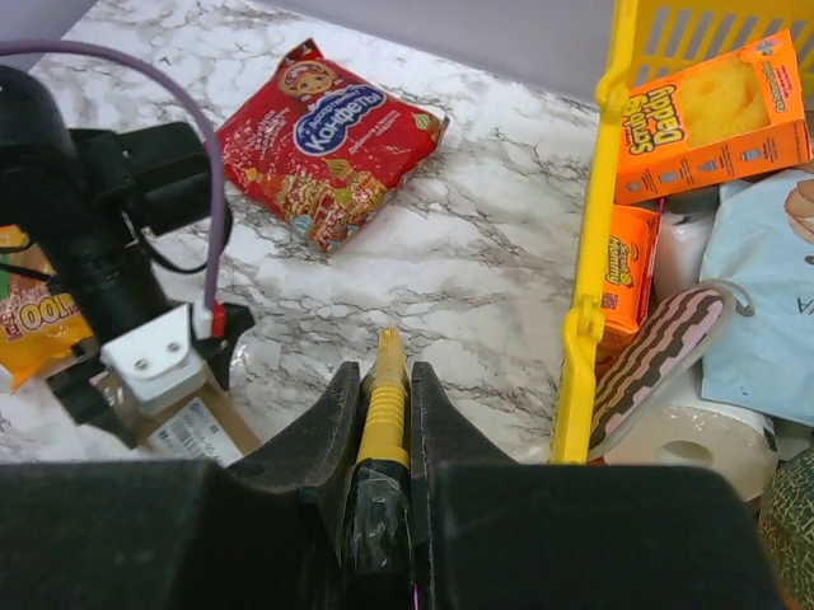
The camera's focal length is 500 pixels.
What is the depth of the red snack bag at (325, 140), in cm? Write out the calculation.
Actual size ≈ 18.8 cm
Opposite edges: (264, 207), (374, 88)
Size in the image = sqrt((374 - 264)^2 + (207 - 88)^2) = 162 px
Distance = focal length * actual size / size in the image = 500 * 18.8 / 162 = 58.0 cm
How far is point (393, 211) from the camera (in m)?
0.571
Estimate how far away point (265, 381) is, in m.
0.506
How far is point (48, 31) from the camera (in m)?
0.728
